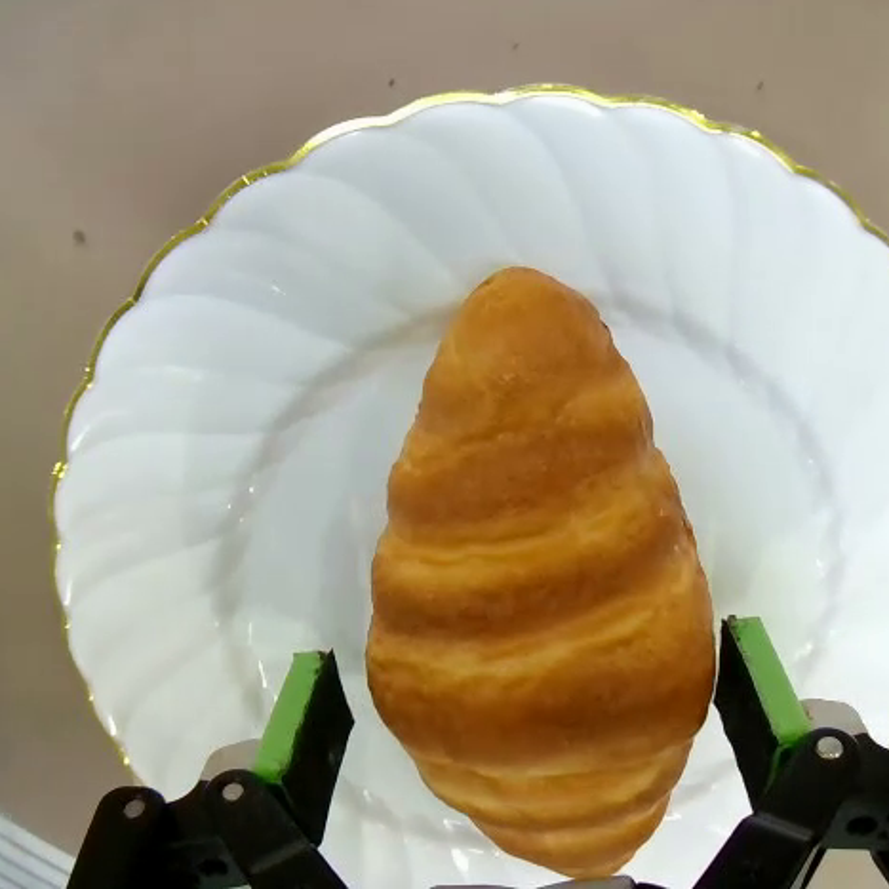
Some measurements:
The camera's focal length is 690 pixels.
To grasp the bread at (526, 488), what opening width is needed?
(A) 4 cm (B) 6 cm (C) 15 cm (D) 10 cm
(B)

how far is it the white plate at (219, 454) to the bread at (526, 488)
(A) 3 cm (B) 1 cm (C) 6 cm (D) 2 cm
(C)

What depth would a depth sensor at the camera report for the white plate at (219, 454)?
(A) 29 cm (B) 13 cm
(B)

